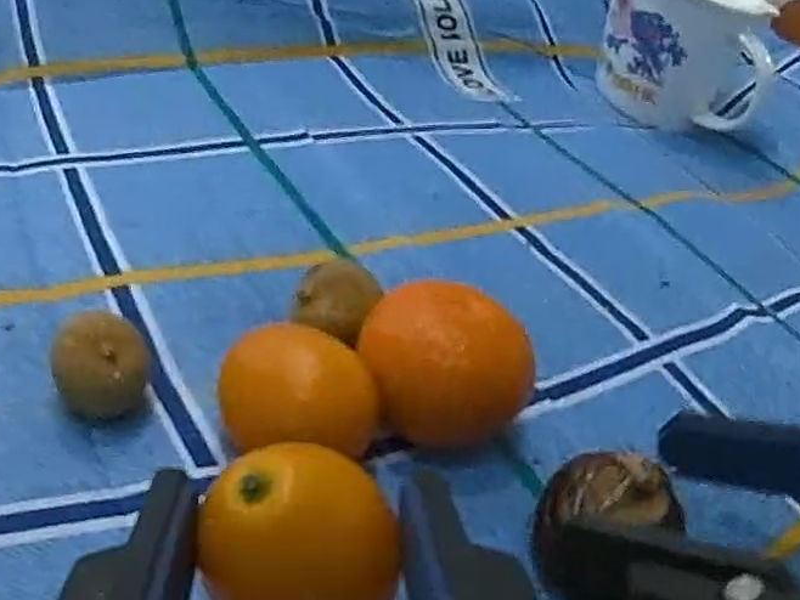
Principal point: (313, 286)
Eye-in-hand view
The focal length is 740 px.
In the camera's frame, with x forward, y right, z down, what is the (x, y, z) position of the white mug in cm?

(35.1, 21.2, -15.5)

